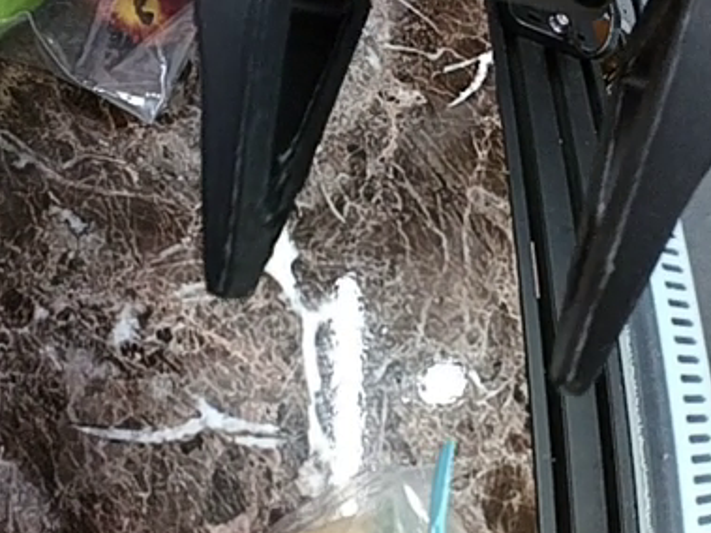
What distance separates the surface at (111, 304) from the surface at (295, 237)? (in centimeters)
Roughly 7.8 centimeters in a straight line.
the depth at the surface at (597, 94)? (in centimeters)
I'd say 37.3 centimeters.
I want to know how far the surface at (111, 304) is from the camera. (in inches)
It's about 8.7 inches away.
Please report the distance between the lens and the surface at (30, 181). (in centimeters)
The surface at (30, 181) sits about 22.4 centimeters away.
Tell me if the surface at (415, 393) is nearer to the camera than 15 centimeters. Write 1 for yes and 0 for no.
0
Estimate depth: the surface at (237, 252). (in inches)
The camera is 3.7 inches from the surface at (237, 252).
